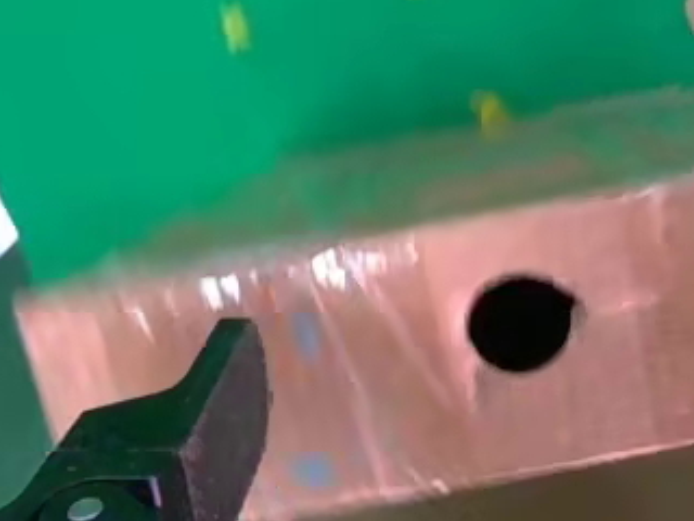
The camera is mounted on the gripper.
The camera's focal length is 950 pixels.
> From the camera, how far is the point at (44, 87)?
14.2 inches.
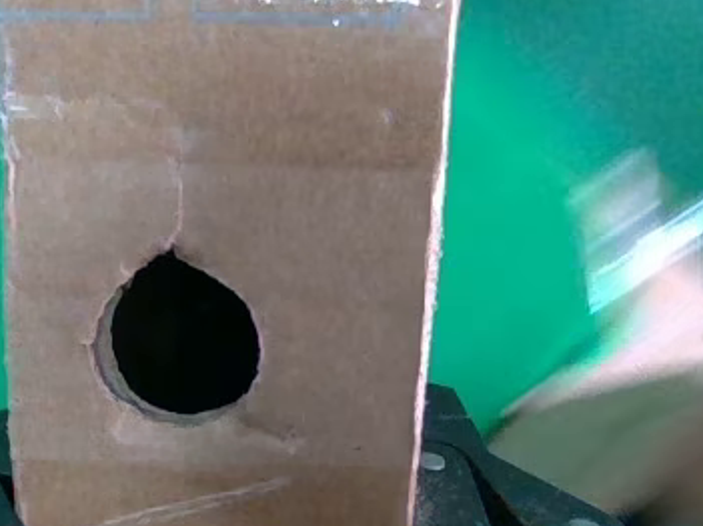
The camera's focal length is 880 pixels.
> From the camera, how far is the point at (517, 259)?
20.4 inches.
